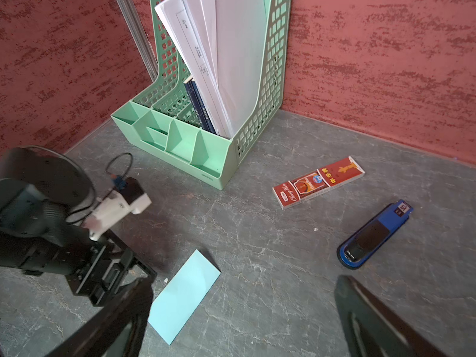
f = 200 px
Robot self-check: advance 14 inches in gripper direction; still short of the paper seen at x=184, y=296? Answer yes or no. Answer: no
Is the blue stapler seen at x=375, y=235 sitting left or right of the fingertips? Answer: right
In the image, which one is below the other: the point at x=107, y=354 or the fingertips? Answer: the point at x=107, y=354
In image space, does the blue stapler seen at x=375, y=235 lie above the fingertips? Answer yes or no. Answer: yes
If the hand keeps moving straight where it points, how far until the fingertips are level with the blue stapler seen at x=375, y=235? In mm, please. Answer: 178 millimetres
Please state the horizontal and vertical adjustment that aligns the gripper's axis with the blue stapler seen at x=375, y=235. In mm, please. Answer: right by 208 millimetres, down by 130 millimetres
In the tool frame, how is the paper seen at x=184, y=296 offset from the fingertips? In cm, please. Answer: left by 9.6 centimetres, down by 23.3 centimetres, forward by 15.3 centimetres
